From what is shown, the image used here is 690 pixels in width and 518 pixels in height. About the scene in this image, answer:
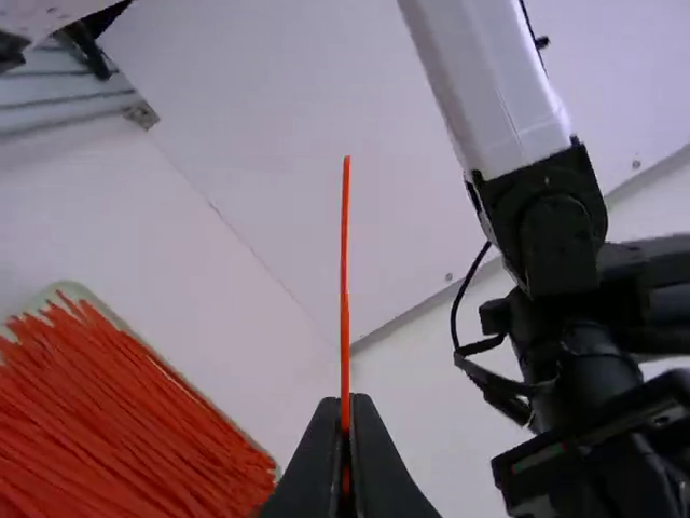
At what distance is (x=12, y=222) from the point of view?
0.438m

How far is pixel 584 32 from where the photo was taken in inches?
27.23

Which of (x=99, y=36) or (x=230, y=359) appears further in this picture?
(x=99, y=36)

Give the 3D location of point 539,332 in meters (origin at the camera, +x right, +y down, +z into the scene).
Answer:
(0.111, 0.039, 0.242)

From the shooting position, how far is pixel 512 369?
684mm

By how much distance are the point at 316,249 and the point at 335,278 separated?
3.10 inches

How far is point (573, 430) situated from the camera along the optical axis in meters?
0.191

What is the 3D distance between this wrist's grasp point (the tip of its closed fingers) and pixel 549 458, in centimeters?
14.5

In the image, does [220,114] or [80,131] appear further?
[220,114]

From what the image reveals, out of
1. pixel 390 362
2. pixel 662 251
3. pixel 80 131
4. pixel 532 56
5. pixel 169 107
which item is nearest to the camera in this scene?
pixel 532 56

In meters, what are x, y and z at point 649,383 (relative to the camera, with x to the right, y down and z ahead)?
(0.129, 0.051, 0.179)

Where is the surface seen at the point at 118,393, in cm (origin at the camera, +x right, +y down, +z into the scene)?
(-23.2, 13.1, 42.6)

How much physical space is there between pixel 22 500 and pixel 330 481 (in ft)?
1.225

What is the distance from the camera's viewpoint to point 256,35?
0.697 m

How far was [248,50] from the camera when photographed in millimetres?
707

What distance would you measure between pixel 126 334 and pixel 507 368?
564 millimetres

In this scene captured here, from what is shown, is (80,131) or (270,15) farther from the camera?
(270,15)

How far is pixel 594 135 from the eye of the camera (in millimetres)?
770

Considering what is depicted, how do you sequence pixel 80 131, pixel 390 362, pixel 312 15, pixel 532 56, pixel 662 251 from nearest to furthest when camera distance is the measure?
1. pixel 532 56
2. pixel 662 251
3. pixel 80 131
4. pixel 312 15
5. pixel 390 362

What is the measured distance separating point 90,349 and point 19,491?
0.469 ft

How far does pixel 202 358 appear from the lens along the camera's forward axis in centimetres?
57.3

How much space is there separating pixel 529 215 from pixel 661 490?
12.8cm

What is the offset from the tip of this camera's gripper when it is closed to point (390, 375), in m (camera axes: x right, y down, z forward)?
(0.088, 0.187, 0.754)

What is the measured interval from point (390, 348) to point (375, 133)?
444 mm

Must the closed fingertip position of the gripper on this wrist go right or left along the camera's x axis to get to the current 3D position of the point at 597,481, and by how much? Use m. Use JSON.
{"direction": "right", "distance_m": 0.102}

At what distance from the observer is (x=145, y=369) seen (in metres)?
0.473

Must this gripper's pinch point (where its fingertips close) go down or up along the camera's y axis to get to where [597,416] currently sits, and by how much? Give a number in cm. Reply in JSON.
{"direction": "down", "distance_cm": 3.3}
